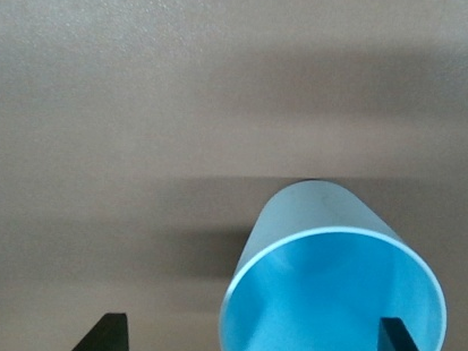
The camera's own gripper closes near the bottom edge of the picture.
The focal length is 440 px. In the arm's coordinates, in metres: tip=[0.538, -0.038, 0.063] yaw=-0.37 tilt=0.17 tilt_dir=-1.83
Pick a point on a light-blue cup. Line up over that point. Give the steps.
Light-blue cup: pixel (324, 270)
Going straight down, the gripper lands at: (255, 318)
Gap right in the image ≈ 0.035 m
Gap up in the image ≈ -0.007 m, ignoring height (the point only appears above the landing spot because of the viewpoint)
Image right, in the arm's axes = (cos(yaw), sin(yaw)) = (cos(-0.37), sin(-0.37)) = (0.932, -0.362)
Image up, in the arm's axes = (-sin(yaw), cos(yaw)) = (0.362, 0.932)
Move = gap right × image right + gap up × image up = 0.035 × (0.932, -0.362) + (-0.007) × (0.362, 0.932) = (0.030, -0.019) m
New position = tip + move = (0.538, -0.038) + (0.030, -0.019) = (0.568, -0.057) m
Length of the move = √(0.030² + (-0.019)²) = 0.036 m
Lined up before moving (within 0.02 m)? 0.036 ≥ 0.02, so no
